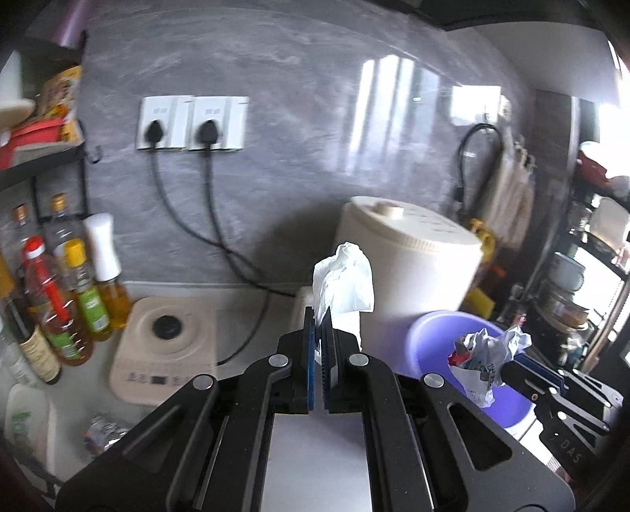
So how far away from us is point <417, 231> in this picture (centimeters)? 27.0
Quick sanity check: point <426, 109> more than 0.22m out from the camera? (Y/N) Y
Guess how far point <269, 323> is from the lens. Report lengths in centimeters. 44.6
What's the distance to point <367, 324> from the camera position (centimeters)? 30.3
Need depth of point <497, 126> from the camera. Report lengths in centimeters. 45.4
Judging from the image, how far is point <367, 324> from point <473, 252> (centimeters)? 17.4
